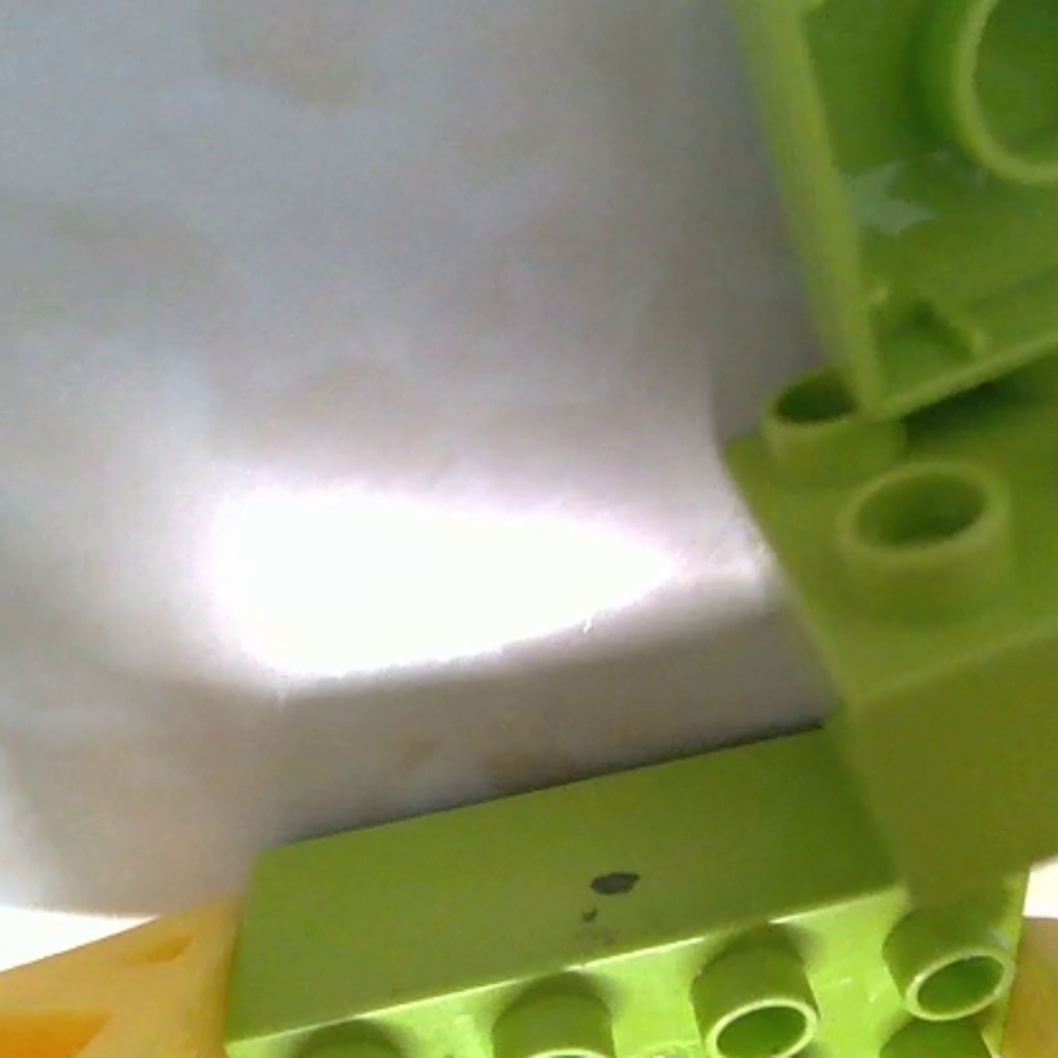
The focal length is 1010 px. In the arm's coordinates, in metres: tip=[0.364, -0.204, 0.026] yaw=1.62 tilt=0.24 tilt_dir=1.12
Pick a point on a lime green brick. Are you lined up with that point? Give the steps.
Lime green brick: at (608, 972)
Spot straight below the gripper: (647, 961)
Offset right in the image ≈ -0.005 m
Offset up in the image ≈ 0.014 m
Image right, in the arm's axes = (cos(yaw), sin(yaw)) = (cos(1.62), sin(1.62)) = (-0.049, 0.999)
Image up, in the arm's axes = (-sin(yaw), cos(yaw)) = (-0.999, -0.049)
Move = offset right × image right + offset up × image up = -0.005 × (-0.049, 0.999) + 0.014 × (-0.999, -0.049) = (-0.014, -0.006) m
New position = tip + move = (0.364, -0.204) + (-0.014, -0.006) = (0.350, -0.210) m
Distance to move = √((-0.014)² + (-0.006)²) = 0.015 m
Lined up (within 0.02 m)? 0.015 < 0.02, so yes
